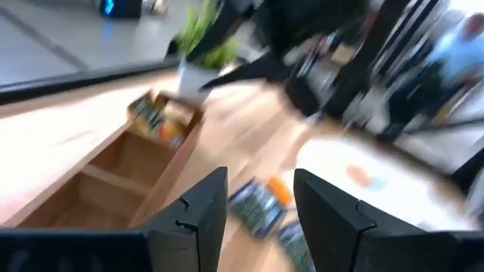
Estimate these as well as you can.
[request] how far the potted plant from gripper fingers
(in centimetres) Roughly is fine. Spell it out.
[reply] thirty-six centimetres
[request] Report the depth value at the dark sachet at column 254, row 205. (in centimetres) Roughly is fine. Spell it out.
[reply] thirty-three centimetres
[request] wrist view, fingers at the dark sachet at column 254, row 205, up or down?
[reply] down
